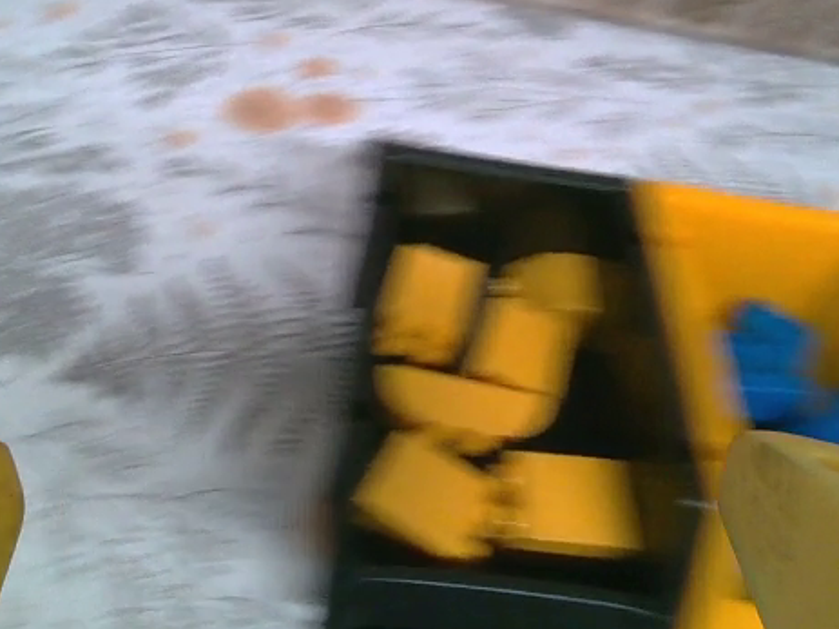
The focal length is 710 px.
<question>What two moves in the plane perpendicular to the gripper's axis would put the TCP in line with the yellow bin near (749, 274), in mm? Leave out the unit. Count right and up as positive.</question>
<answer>[184, -100]</answer>
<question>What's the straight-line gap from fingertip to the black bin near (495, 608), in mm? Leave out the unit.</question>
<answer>167</answer>
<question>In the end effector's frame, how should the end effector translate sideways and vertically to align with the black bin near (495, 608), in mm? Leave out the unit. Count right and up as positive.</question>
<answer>[43, -141]</answer>
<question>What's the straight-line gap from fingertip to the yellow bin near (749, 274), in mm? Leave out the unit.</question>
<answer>302</answer>
